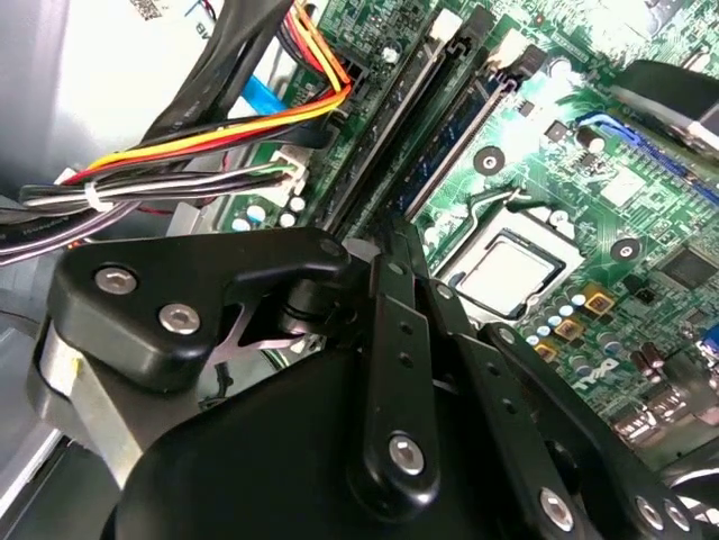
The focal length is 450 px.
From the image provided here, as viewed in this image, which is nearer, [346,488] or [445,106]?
[346,488]

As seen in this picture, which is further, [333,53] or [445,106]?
[445,106]

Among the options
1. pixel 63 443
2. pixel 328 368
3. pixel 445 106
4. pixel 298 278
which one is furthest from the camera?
pixel 63 443

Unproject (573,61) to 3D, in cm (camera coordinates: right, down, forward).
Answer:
(7.4, -7.1, 15.2)

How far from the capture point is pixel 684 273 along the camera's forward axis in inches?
7.59

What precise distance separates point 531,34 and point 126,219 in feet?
0.622

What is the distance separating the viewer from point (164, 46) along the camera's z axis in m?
0.174

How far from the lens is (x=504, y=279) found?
0.197 m

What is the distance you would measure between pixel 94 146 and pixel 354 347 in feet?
0.566

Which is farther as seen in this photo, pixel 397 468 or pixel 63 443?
pixel 63 443

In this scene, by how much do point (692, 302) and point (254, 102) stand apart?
0.687 ft

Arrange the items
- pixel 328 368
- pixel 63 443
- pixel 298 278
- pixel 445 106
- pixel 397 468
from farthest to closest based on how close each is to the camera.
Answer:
pixel 63 443 → pixel 445 106 → pixel 298 278 → pixel 328 368 → pixel 397 468

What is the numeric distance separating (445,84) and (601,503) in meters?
0.129

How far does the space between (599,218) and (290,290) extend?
14.0cm

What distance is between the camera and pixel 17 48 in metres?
0.179

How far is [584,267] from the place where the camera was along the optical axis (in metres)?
0.197

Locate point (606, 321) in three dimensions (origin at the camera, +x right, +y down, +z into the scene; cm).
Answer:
(11.9, 2.6, 21.3)

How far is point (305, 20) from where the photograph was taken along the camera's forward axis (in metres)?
0.113

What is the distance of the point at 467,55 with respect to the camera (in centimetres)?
14.6

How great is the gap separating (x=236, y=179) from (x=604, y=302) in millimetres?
166

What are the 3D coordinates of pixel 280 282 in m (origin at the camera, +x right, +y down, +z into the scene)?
(-0.018, 0.004, 0.106)

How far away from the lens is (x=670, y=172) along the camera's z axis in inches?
6.73

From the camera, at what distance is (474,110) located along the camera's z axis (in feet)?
0.468
